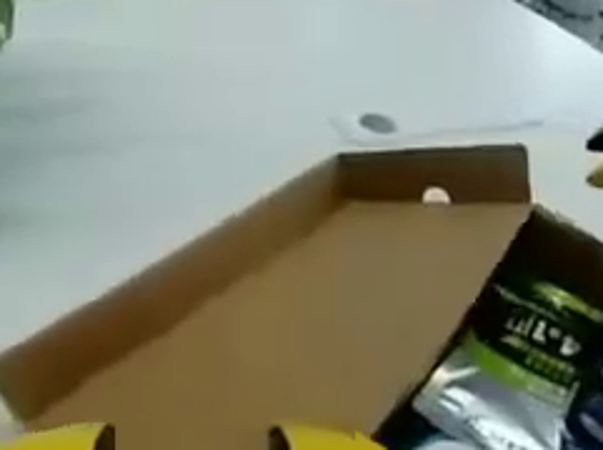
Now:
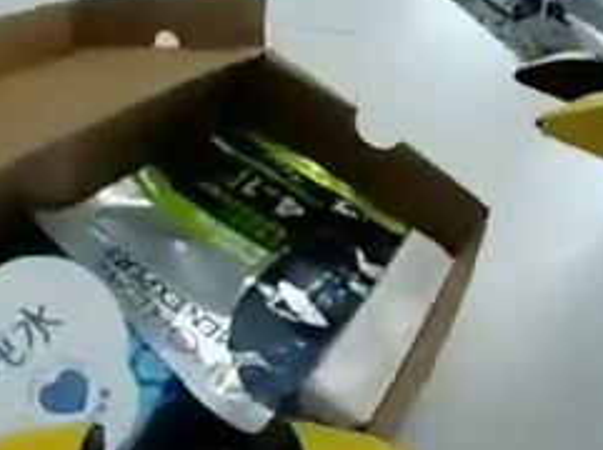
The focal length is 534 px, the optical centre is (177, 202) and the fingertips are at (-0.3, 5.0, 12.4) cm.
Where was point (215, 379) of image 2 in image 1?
out of view
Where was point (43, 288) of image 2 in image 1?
out of view
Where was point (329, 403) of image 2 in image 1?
out of view
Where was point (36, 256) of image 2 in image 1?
[427, 441]
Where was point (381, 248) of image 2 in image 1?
out of view
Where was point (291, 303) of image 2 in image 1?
[589, 430]
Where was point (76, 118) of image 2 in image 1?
[405, 301]
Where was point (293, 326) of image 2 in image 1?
[594, 448]
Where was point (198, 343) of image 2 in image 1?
out of view
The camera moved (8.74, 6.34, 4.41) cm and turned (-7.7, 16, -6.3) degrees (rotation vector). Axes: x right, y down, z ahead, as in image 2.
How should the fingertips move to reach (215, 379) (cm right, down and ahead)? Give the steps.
Match in image 1: out of view, so can't triangulate
Estimated depth ≈ 17.1 cm
Right of the camera ≈ 1.3 cm
Down from the camera ≈ 5.9 cm
Offset = (right, down, depth) − fingertips = (1.3, 5.9, 17.1) − (-0.3, 5.0, 12.4) = (1.6, 0.9, 4.7) cm
Would closing now pinch that exact spot? no
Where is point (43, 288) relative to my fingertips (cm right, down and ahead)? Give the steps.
Match in image 1: out of view, so can't triangulate
Estimated depth ≈ 17.1 cm
Right of the camera ≈ -4.4 cm
Down from the camera ≈ 2.9 cm
Offset = (right, down, depth) − fingertips = (-4.4, 2.9, 17.1) − (-0.3, 5.0, 12.4) = (-4.1, -2.1, 4.7) cm
Would closing now pinch that exact spot? no
